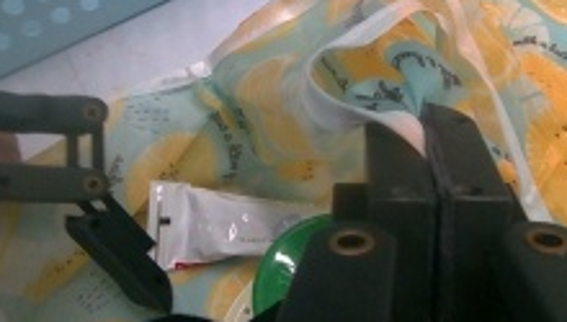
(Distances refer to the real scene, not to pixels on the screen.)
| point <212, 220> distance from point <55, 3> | 5.5 inches. |
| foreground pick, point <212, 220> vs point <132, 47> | Point <212, 220>. |
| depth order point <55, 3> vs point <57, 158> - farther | Point <55, 3>. |
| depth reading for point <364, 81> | 5.2 inches. |
